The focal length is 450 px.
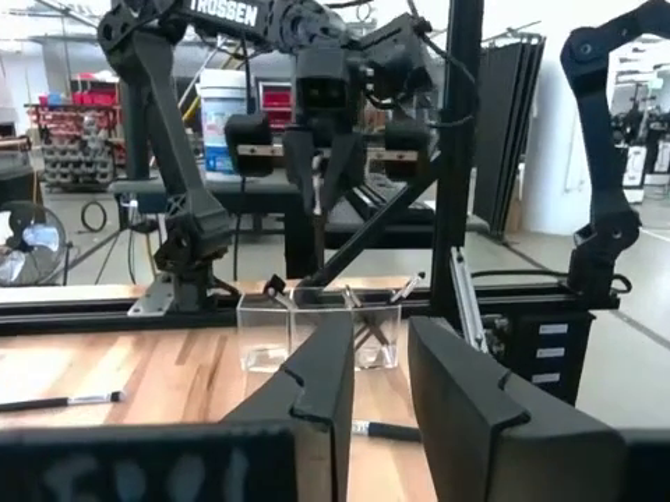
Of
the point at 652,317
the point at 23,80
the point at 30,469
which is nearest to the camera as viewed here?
the point at 30,469

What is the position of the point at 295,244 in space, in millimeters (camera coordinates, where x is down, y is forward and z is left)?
(-13, 958, 83)

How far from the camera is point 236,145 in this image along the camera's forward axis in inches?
17.20

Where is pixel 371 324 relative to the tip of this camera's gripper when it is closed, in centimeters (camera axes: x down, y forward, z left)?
(6.5, 41.7, -3.1)

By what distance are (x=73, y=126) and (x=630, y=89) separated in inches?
235.61

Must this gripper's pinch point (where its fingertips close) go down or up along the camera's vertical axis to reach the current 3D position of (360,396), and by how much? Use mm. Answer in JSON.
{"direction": "down", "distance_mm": 134}

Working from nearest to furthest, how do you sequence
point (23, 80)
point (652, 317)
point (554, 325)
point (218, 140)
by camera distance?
point (554, 325)
point (218, 140)
point (652, 317)
point (23, 80)

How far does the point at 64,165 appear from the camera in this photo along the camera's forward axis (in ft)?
16.410

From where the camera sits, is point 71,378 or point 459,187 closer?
point 71,378

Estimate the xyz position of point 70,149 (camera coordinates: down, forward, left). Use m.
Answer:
(-1.107, 4.983, 2.895)

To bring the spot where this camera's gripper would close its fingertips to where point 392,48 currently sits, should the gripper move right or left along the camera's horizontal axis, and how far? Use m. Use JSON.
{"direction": "right", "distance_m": 0.045}

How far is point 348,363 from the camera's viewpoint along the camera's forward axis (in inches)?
3.32

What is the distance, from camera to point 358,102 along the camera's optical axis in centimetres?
43.2

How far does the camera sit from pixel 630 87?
466.7cm

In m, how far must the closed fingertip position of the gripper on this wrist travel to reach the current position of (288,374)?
0.041

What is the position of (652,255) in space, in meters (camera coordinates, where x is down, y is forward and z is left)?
(0.043, 3.820, -2.752)

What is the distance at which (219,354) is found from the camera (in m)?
0.558

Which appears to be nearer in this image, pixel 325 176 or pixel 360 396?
pixel 325 176

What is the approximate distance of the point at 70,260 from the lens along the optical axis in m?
3.319

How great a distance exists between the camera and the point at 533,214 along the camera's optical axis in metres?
3.898

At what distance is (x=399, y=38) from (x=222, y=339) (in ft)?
1.366

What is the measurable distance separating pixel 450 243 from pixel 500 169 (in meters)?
3.182

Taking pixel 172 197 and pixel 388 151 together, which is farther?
pixel 172 197

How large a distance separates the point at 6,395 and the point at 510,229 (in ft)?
13.222

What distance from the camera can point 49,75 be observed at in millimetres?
4957

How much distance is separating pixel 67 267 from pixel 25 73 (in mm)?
3167

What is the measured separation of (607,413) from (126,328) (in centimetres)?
189.2
